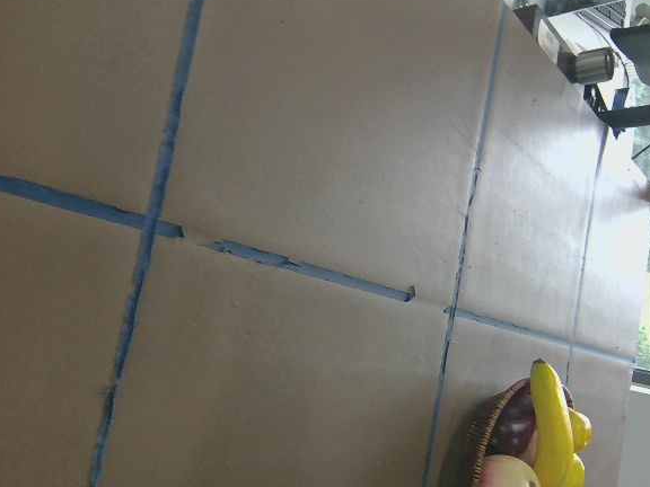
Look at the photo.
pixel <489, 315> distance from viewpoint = 27.1 inches
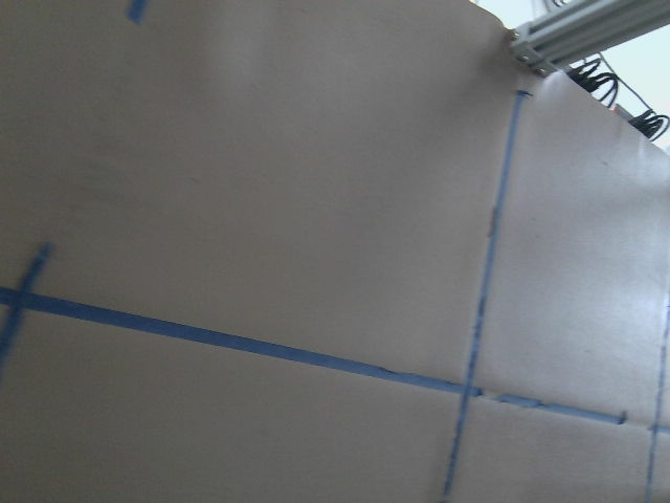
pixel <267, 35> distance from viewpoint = 15.7 inches
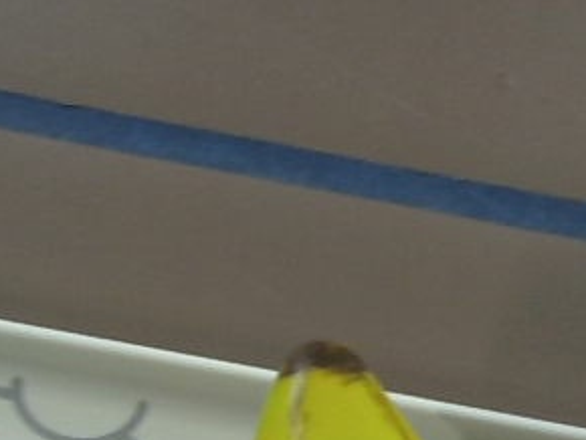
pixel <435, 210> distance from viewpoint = 9.1 inches
